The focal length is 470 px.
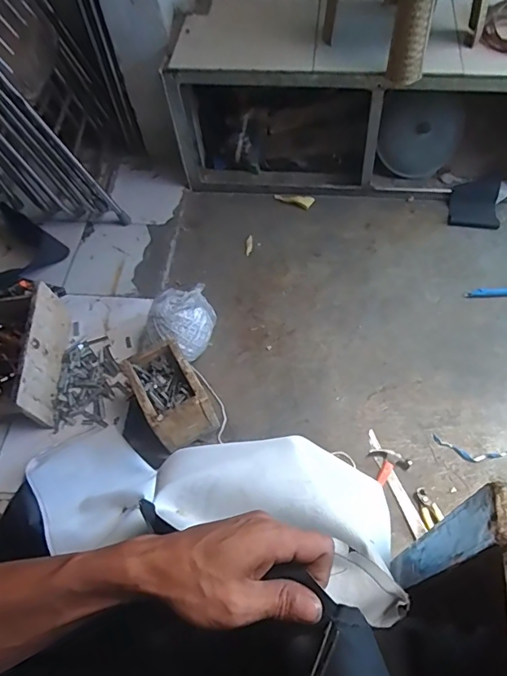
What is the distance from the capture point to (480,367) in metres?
1.22

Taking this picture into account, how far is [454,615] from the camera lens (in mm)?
850

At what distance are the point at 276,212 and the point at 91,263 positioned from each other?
58.8 cm

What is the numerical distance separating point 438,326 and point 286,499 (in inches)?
39.13

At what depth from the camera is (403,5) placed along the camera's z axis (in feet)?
3.72

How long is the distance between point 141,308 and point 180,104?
60.3cm

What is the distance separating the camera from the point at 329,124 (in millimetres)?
1497

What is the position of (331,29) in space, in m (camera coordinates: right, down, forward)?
(0.223, -0.843, 1.385)

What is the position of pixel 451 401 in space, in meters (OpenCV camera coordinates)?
(0.513, 0.166, 1.170)

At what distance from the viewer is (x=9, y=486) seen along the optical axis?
1122mm

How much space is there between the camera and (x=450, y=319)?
130.8cm

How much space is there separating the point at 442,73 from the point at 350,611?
1.37m

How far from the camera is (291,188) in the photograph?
1612 mm

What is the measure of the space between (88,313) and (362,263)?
31.44 inches

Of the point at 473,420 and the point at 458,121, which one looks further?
the point at 458,121

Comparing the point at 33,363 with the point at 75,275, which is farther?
the point at 75,275

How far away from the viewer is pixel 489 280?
134.0 centimetres

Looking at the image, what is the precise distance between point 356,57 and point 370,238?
0.49 m

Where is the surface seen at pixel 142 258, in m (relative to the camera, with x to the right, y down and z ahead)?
(-0.324, -0.229, 1.486)

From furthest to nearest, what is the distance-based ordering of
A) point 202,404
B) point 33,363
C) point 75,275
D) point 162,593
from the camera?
point 75,275 > point 33,363 > point 202,404 > point 162,593

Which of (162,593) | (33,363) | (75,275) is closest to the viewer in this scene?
(162,593)

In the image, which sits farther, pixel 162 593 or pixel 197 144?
pixel 197 144

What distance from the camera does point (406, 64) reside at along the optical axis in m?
1.22
